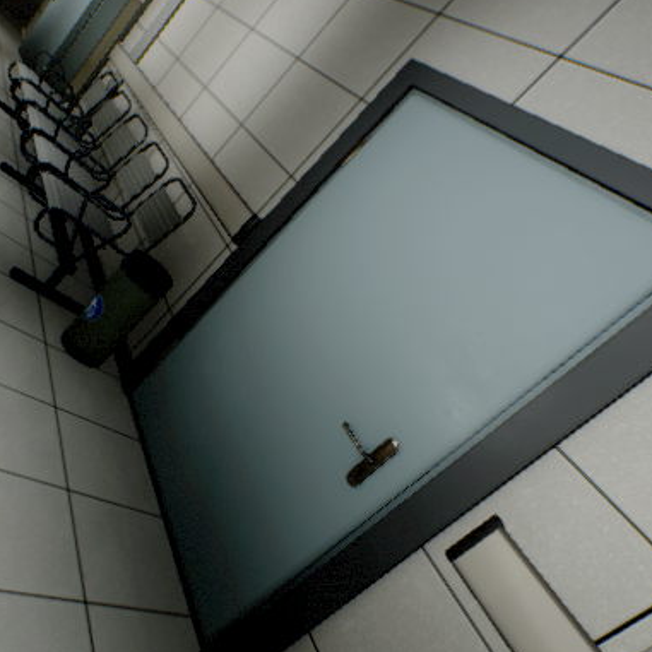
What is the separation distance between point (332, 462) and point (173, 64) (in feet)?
13.2

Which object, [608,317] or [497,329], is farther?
[497,329]

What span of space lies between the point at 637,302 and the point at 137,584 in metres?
1.90

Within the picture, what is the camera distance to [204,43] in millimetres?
4556

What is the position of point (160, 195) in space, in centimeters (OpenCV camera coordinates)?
(-109, -82, 364)

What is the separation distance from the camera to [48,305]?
305 centimetres

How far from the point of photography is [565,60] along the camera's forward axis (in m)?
2.32

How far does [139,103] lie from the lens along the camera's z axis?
4.72 m

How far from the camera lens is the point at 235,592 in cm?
192

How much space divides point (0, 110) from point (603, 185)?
17.8 feet

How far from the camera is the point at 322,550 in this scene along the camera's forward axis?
1.82 m

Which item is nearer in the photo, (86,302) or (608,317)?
(608,317)

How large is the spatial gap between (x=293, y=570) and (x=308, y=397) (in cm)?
68

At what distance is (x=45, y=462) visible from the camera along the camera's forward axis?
202 centimetres

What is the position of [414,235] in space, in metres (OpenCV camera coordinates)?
(0.34, -0.34, 2.30)

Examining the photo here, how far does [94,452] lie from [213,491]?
58cm

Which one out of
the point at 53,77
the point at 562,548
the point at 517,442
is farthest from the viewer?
the point at 53,77

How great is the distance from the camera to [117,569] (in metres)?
1.87

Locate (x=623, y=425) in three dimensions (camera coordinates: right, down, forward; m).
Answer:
(0.79, 0.28, 1.55)

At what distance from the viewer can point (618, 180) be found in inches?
75.1

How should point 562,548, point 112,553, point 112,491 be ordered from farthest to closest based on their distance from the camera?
point 112,491 → point 112,553 → point 562,548

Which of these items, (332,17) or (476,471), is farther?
(332,17)

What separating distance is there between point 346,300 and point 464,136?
2.59ft
